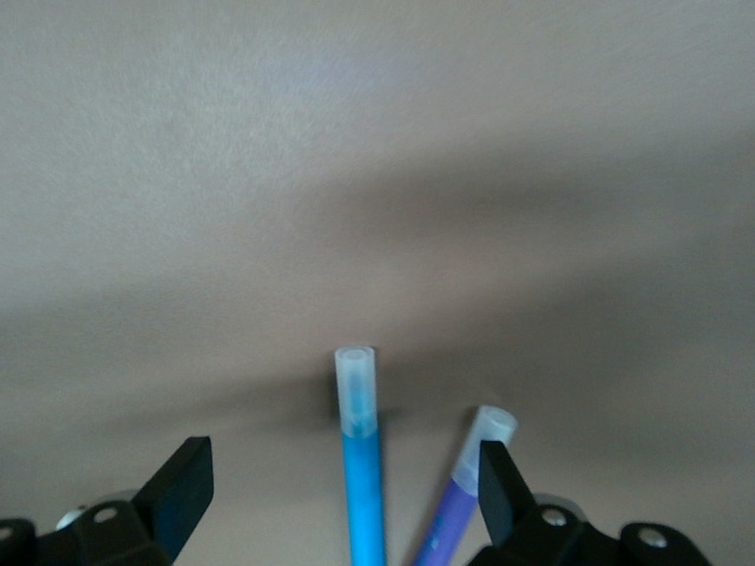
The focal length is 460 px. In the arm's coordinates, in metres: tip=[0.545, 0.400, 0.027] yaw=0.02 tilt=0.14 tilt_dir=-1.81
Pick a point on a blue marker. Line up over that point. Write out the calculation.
Blue marker: at (361, 469)
Where the gripper would land: (355, 417)
Offset right in the image ~ 0.001 m
Offset up in the image ~ -0.025 m
Image right, in the arm's axes = (cos(yaw), sin(yaw)) = (cos(0.02), sin(0.02)) = (1.000, 0.020)
Image up, in the arm's axes = (-sin(yaw), cos(yaw)) = (-0.020, 1.000)
Move = offset right * image right + offset up * image up = 0.001 * (1.000, 0.020) + (-0.025) * (-0.020, 1.000) = (0.002, -0.025) m
Target = tip + move = (0.545, 0.400) + (0.002, -0.025) = (0.547, 0.375) m
Distance to move = sqrt(0.002**2 + (-0.025)**2) = 0.025 m
Already lined up (within 0.02 m)? 0.025 >= 0.02, so no
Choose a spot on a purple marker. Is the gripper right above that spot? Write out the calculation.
Purple marker: at (463, 507)
Where the gripper would land: (355, 417)
Offset right in the image ~ 0.045 m
Offset up in the image ~ -0.045 m
Image right, in the arm's axes = (cos(yaw), sin(yaw)) = (cos(0.02), sin(0.02)) = (1.000, 0.020)
Image up, in the arm's axes = (-sin(yaw), cos(yaw)) = (-0.020, 1.000)
Move = offset right * image right + offset up * image up = 0.045 * (1.000, 0.020) + (-0.045) * (-0.020, 1.000) = (0.046, -0.044) m
Target = tip + move = (0.545, 0.400) + (0.046, -0.044) = (0.591, 0.356) m
Distance to move = sqrt(0.046**2 + (-0.044)**2) = 0.064 m
Lined up (within 0.02 m)? 0.064 >= 0.02, so no
